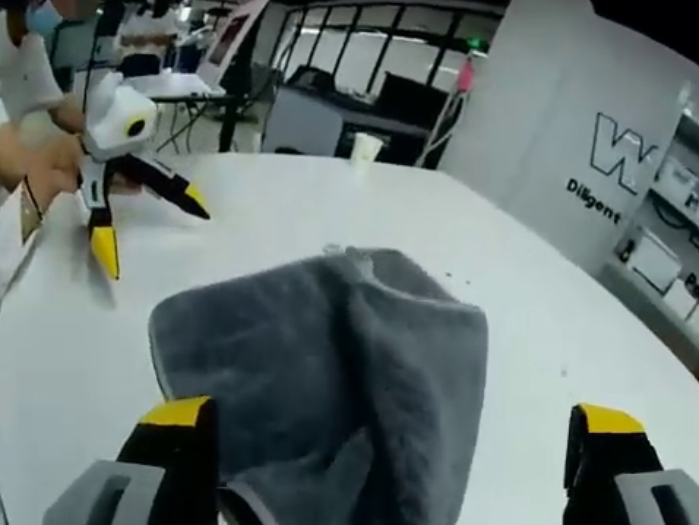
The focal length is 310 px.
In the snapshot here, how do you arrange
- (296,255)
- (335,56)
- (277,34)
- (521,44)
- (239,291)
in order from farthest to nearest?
(277,34) > (335,56) > (521,44) > (296,255) > (239,291)

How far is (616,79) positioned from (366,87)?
3.317 metres

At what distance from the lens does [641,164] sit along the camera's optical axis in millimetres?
1465

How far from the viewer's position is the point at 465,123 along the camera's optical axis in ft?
7.848

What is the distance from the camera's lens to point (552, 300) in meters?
0.517

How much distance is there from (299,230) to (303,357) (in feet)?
0.759

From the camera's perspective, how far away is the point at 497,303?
0.442 metres

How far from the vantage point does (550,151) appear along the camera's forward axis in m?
2.014

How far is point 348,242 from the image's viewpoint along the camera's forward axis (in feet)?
1.505

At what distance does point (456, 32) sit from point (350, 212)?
369.5cm

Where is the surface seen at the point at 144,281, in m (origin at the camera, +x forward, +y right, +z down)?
(0.268, -0.214, 0.019)

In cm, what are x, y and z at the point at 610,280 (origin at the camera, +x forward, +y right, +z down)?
(173.4, 197.3, 13.1)

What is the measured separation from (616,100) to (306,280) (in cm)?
273.0

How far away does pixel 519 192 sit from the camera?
2287 mm

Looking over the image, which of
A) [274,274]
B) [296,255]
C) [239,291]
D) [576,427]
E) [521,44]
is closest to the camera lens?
[576,427]

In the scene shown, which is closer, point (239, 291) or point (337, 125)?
point (239, 291)

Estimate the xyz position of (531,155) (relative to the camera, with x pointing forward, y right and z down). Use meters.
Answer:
(2.118, 1.476, -0.897)

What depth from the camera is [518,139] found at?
213.4cm

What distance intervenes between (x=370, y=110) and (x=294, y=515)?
8.502 feet

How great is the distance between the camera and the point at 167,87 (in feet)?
1.716

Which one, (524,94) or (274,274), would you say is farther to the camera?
(524,94)

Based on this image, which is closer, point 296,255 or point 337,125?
point 296,255

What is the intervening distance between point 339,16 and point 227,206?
5495mm
